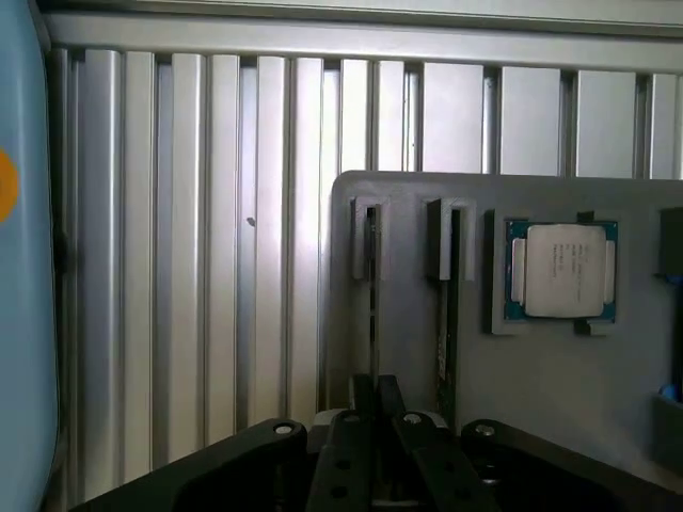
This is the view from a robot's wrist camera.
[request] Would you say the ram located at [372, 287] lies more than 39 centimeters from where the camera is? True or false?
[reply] false
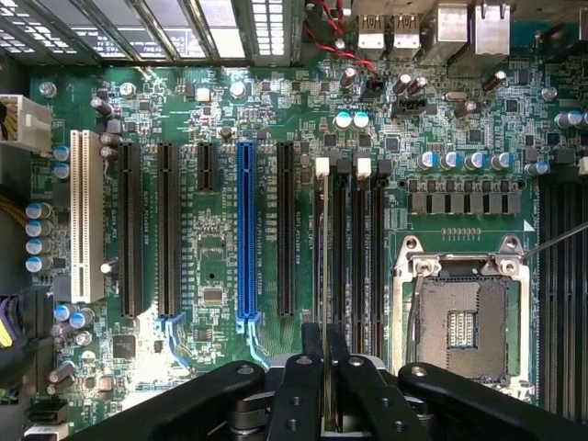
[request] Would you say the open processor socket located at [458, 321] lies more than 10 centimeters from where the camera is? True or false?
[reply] true
